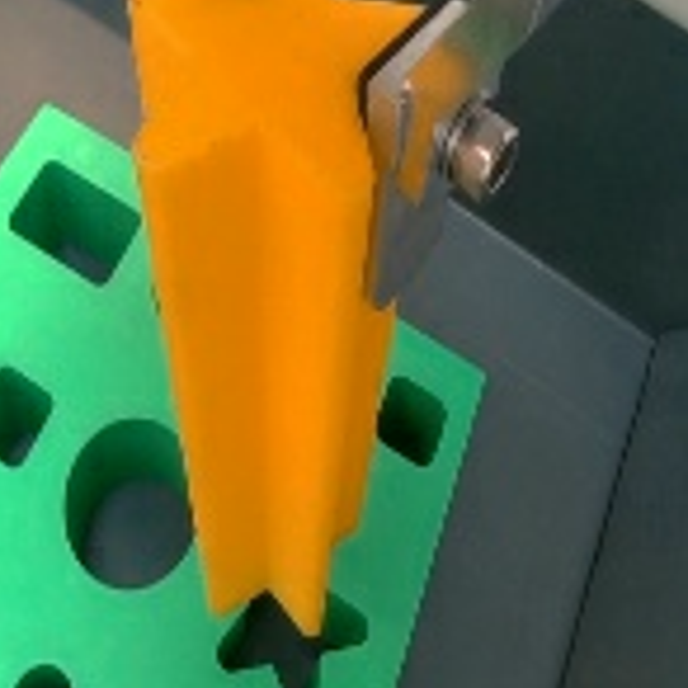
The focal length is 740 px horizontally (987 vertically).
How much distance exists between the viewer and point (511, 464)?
373mm

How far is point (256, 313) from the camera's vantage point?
0.461 ft

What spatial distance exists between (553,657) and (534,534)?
0.140 ft

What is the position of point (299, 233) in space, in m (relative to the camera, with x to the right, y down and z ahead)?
(-0.008, -0.014, 0.121)

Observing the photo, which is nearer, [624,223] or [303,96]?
[303,96]

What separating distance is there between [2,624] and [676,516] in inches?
11.31

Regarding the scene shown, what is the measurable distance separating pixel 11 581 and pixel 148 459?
73mm

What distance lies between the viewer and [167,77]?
0.12 metres

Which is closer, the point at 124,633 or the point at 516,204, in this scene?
the point at 124,633

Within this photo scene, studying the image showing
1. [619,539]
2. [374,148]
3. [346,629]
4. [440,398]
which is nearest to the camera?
[374,148]

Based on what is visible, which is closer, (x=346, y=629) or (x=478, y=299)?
(x=346, y=629)

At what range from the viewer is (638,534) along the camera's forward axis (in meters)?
0.35

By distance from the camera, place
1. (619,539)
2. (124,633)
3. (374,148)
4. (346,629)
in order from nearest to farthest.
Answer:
1. (374,148)
2. (124,633)
3. (346,629)
4. (619,539)

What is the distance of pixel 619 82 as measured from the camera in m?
0.36

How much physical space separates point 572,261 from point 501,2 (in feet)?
1.07

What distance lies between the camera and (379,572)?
0.29m

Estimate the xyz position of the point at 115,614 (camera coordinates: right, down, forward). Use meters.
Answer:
(-0.084, 0.074, 0.264)

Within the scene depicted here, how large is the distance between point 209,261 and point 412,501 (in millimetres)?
193

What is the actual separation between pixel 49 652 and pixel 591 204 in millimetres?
304

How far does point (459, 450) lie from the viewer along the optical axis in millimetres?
315

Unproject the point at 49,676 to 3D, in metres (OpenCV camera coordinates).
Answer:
(-0.109, 0.093, 0.265)

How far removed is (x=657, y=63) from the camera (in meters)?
0.35

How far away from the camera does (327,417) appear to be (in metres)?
0.15
